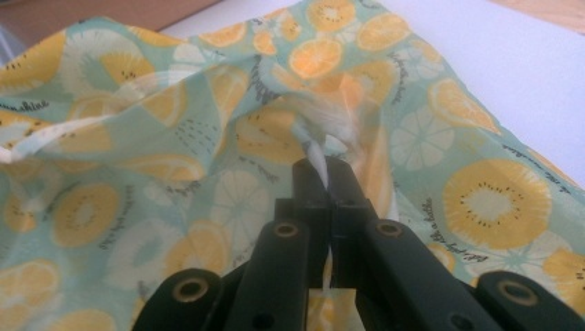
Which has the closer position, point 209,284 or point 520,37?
point 209,284

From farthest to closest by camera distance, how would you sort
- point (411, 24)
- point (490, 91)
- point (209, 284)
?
point (411, 24)
point (490, 91)
point (209, 284)

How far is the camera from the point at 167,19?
0.321 m

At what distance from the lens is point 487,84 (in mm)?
249

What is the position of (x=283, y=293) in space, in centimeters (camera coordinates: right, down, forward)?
(-0.1, 2.3, 5.3)

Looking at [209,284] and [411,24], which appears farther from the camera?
[411,24]

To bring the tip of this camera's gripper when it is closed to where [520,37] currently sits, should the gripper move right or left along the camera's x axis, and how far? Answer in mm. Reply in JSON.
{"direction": "right", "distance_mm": 206}

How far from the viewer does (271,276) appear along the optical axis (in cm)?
5.6

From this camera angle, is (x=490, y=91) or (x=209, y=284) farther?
(x=490, y=91)

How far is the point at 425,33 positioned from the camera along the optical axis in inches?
11.44

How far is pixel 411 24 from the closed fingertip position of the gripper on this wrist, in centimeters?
26.5

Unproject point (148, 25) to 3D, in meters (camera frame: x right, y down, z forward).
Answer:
(-0.151, -0.147, 0.313)

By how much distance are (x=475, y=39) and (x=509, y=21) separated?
1.95 inches

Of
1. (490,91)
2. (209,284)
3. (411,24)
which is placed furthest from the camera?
(411,24)

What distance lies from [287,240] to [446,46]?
287 mm

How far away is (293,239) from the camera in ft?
0.223

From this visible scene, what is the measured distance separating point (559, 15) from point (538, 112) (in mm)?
175

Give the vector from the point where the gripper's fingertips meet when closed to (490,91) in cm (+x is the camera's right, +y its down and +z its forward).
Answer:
(15.4, -6.7, 13.2)

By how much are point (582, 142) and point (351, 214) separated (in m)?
0.235

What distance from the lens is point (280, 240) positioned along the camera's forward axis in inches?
2.64

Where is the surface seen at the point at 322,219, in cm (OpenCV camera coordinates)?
(0.8, 1.5, 8.1)

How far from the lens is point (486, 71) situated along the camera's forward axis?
0.845 feet

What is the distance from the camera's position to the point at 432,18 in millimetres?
304

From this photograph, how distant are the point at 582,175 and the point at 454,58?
0.134 metres

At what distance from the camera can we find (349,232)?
3.06 inches

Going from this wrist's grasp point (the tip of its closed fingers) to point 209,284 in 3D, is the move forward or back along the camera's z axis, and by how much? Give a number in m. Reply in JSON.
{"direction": "back", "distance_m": 0.055}
